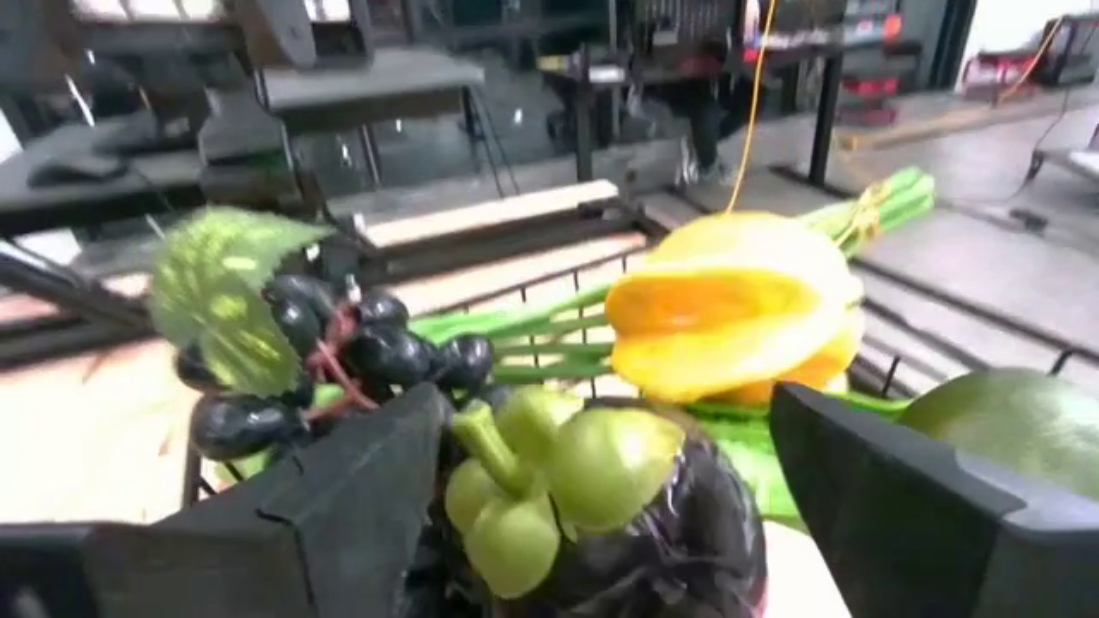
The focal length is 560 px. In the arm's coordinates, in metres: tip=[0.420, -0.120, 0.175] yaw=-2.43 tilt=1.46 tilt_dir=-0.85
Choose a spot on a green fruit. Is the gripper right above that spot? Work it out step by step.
Green fruit: at (612, 462)
Spot straight below the gripper: (615, 442)
Offset right in the image: about -0.001 m
Offset up in the image: about -0.003 m
Image right, in the arm's axes = (cos(yaw), sin(yaw)) = (cos(-2.43), sin(-2.43)) = (-0.757, -0.653)
Image up, in the arm's axes = (-sin(yaw), cos(yaw)) = (0.653, -0.757)
Move = offset right * image right + offset up * image up = -0.001 * (-0.757, -0.653) + (-0.003) * (0.653, -0.757) = (-0.001, 0.003) m
New position = tip + move = (0.420, -0.120) + (-0.001, 0.003) = (0.419, -0.117) m
Distance to move = sqrt((-0.001)^2 + 0.003^2) = 0.003 m
Lined up (within 0.02 m)? 0.003 < 0.02, so yes
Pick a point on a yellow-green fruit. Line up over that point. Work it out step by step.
Yellow-green fruit: at (512, 539)
Spot straight below the gripper: (615, 442)
Offset right in the image: about -0.022 m
Offset up in the image: about -0.012 m
Image right, in the arm's axes = (cos(yaw), sin(yaw)) = (cos(-2.43), sin(-2.43)) = (-0.757, -0.653)
Image up, in the arm's axes = (-sin(yaw), cos(yaw)) = (0.653, -0.757)
Move = offset right * image right + offset up * image up = -0.022 * (-0.757, -0.653) + (-0.012) * (0.653, -0.757) = (0.009, 0.023) m
New position = tip + move = (0.420, -0.120) + (0.009, 0.023) = (0.429, -0.097) m
Distance to move = sqrt(0.009^2 + 0.023^2) = 0.025 m
Already lined up (within 0.02 m)? 0.025 >= 0.02, so no
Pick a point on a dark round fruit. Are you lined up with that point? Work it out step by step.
Dark round fruit: at (242, 423)
Spot straight below the gripper: (615, 442)
Offset right in the image: about -0.088 m
Offset up in the image: about 0.017 m
Image right, in the arm's axes = (cos(yaw), sin(yaw)) = (cos(-2.43), sin(-2.43)) = (-0.757, -0.653)
Image up, in the arm's axes = (-sin(yaw), cos(yaw)) = (0.653, -0.757)
Move = offset right * image right + offset up * image up = -0.088 * (-0.757, -0.653) + 0.017 * (0.653, -0.757) = (0.078, 0.045) m
New position = tip + move = (0.420, -0.120) + (0.078, 0.045) = (0.498, -0.075) m
Distance to move = sqrt(0.078^2 + 0.045^2) = 0.090 m
Lined up (within 0.02 m)? 0.090 >= 0.02, so no
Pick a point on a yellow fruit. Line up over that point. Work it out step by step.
Yellow fruit: at (727, 309)
Spot straight below the gripper: (615, 442)
Offset right in the image: about 0.042 m
Offset up in the image: about 0.072 m
Image right, in the arm's axes = (cos(yaw), sin(yaw)) = (cos(-2.43), sin(-2.43)) = (-0.757, -0.653)
Image up, in the arm's axes = (-sin(yaw), cos(yaw)) = (0.653, -0.757)
Move = offset right * image right + offset up * image up = 0.042 * (-0.757, -0.653) + 0.072 * (0.653, -0.757) = (0.015, -0.082) m
New position = tip + move = (0.420, -0.120) + (0.015, -0.082) = (0.435, -0.202) m
Distance to move = sqrt(0.015^2 + (-0.082)^2) = 0.083 m
Already lined up (within 0.02 m)? 0.083 >= 0.02, so no
